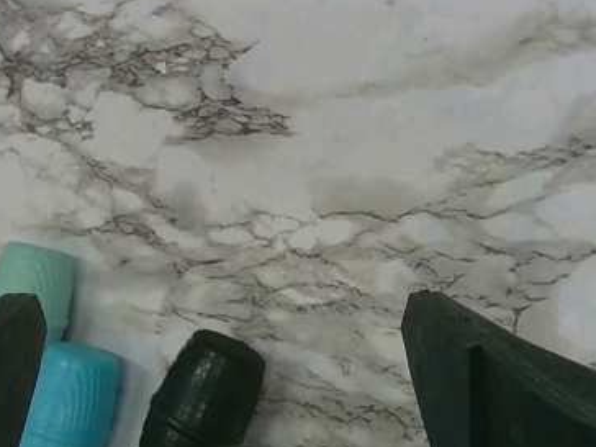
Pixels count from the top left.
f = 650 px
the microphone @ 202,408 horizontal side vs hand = Left
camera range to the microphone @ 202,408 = 11 inches
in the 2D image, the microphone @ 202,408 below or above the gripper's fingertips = Below
